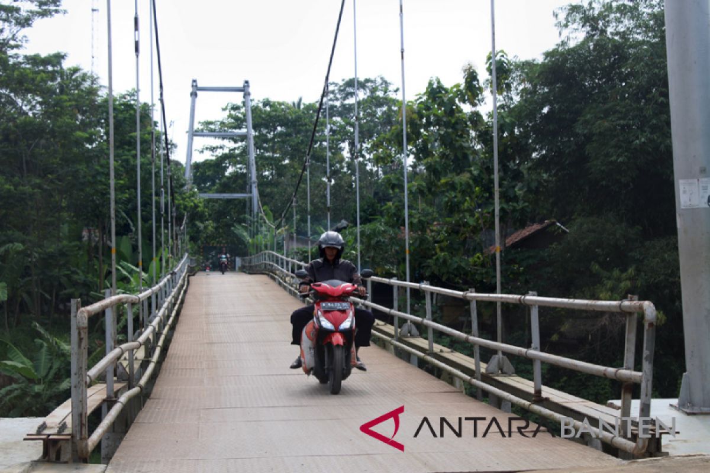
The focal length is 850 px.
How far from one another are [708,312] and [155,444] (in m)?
3.50

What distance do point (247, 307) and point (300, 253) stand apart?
9.73m

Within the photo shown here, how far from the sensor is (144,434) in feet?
17.9

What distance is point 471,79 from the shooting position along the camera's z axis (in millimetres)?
20000

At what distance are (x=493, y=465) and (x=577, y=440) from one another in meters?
0.79

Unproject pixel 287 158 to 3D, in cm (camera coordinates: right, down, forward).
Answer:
(-392, -453, 4944)

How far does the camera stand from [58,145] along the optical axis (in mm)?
27000

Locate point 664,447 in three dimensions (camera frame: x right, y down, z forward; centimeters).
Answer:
(162, 111, 448)

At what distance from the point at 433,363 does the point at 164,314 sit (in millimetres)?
5024

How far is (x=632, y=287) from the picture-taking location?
56.6 feet

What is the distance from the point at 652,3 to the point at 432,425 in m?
16.4

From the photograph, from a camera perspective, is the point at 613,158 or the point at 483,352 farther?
the point at 483,352

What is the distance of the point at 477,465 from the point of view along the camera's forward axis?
457 centimetres

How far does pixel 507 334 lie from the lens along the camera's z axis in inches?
854

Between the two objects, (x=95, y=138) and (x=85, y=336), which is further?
(x=95, y=138)

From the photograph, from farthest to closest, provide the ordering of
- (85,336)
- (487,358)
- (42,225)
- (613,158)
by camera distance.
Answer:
(42,225) > (487,358) > (613,158) > (85,336)

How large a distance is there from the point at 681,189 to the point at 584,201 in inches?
595

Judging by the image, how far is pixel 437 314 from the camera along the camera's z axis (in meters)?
17.0

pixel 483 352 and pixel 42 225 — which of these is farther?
pixel 42 225

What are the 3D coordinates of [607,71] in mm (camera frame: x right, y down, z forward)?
(5784, -3791, 19594)

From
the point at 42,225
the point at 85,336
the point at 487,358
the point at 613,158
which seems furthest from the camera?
the point at 42,225

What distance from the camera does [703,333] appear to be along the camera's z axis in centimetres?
532

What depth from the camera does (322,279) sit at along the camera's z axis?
7715 millimetres
